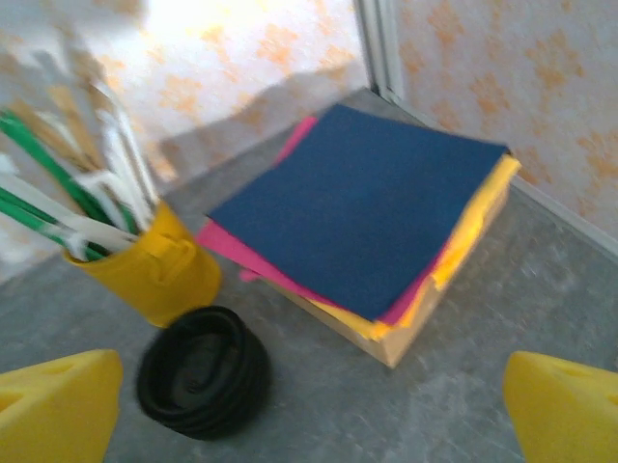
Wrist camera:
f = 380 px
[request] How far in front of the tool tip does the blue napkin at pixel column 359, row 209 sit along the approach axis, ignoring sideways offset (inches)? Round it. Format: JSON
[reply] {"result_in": 9}
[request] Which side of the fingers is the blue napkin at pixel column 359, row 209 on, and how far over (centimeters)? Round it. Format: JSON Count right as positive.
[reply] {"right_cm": 4}
